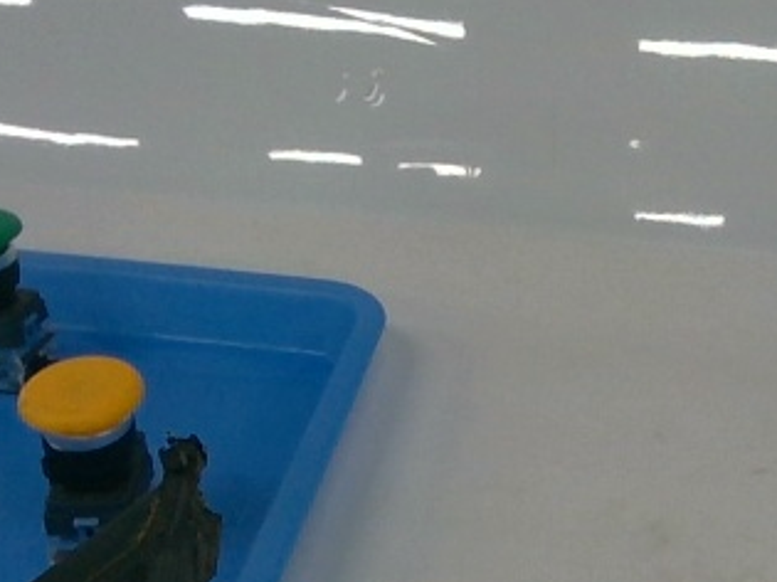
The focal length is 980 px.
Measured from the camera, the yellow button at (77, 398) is 324 mm away.
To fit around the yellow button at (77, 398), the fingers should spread 38 mm.
